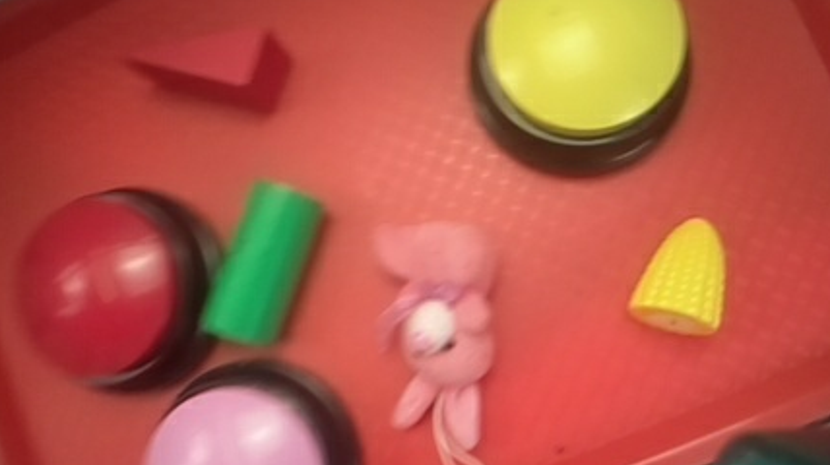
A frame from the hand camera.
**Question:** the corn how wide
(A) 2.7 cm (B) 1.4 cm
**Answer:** (A)

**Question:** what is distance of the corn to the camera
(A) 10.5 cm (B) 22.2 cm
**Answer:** (B)

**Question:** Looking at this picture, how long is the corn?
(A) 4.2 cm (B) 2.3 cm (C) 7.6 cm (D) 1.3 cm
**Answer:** (A)

